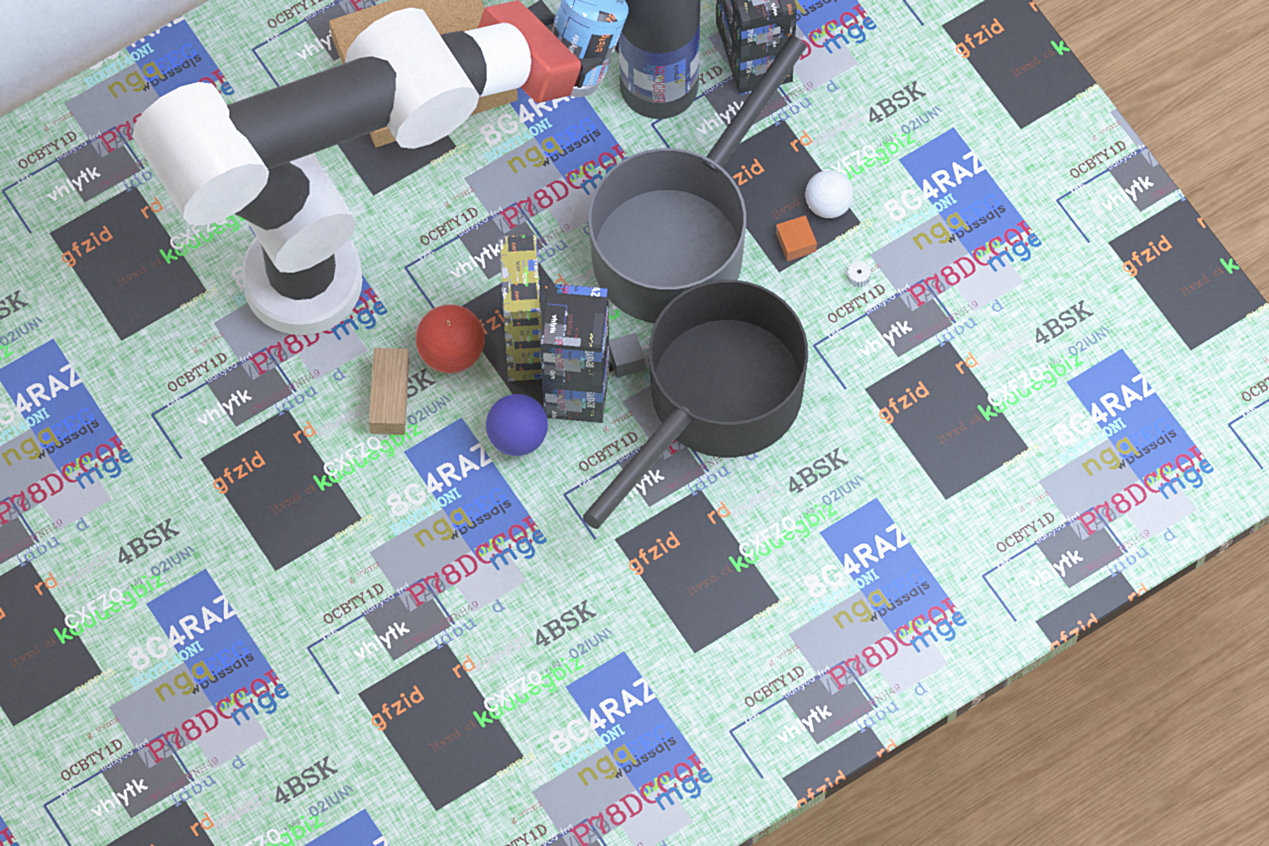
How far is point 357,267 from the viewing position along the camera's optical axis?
5250 mm

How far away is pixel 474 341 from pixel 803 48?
0.484 m

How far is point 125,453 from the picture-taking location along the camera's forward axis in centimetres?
520.1

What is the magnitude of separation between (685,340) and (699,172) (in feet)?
0.606

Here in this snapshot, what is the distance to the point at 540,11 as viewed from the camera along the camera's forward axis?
538.5 cm

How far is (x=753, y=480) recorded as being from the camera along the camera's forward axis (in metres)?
5.185

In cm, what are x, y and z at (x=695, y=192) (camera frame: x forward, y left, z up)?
(531.3, -6.7, 25.3)

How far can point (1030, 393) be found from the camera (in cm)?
522.6

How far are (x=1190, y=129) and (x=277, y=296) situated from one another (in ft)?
5.043

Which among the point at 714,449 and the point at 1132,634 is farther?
the point at 1132,634

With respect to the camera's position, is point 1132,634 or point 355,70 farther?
point 1132,634

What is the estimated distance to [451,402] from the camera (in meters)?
5.224

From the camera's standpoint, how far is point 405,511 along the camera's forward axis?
203.64 inches

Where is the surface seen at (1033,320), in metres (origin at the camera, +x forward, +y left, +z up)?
(5.261, -0.434, 0.112)

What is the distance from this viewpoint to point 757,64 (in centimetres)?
531.7

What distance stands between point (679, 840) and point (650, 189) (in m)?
0.751

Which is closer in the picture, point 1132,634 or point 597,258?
point 597,258
